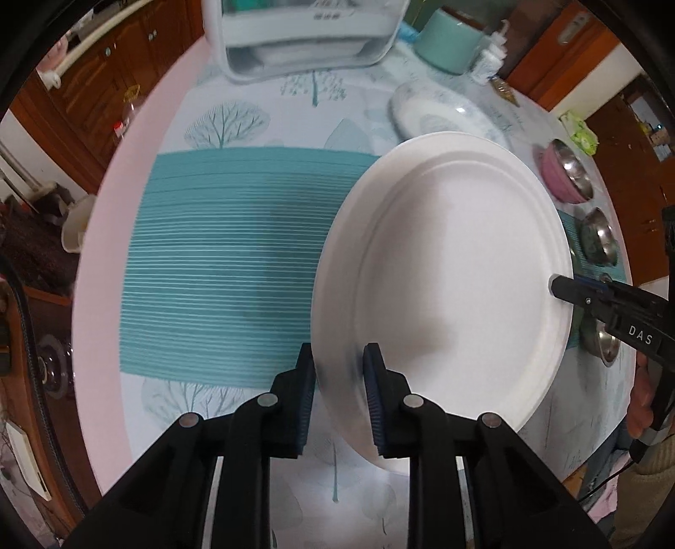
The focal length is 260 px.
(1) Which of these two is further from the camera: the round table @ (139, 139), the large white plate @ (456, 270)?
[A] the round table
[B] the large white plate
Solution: A
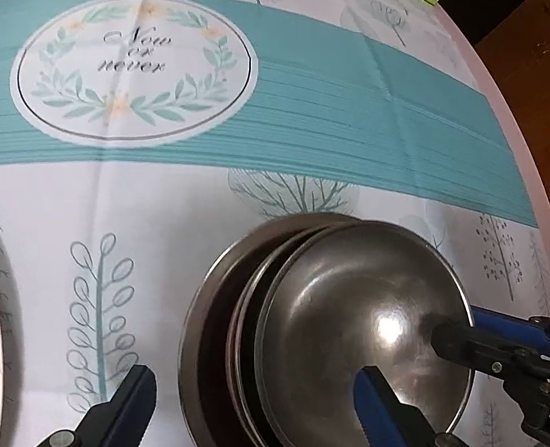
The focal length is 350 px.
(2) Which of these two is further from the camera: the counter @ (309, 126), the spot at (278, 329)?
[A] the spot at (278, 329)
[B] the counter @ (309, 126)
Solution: B
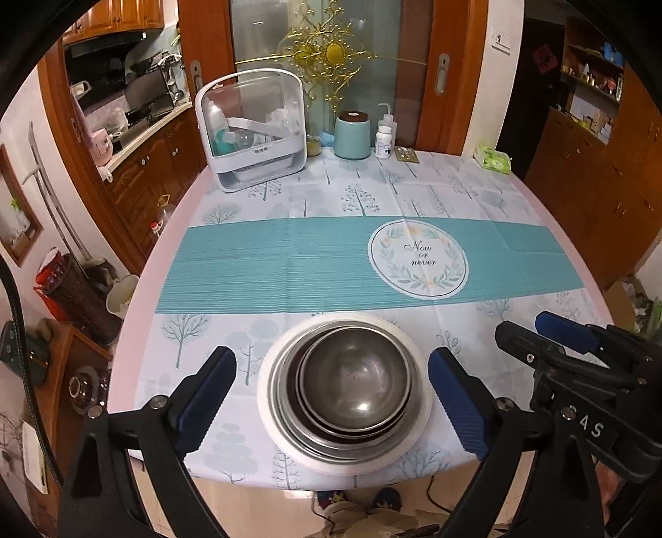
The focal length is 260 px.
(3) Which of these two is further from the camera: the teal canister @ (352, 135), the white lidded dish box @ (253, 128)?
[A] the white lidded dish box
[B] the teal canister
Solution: B
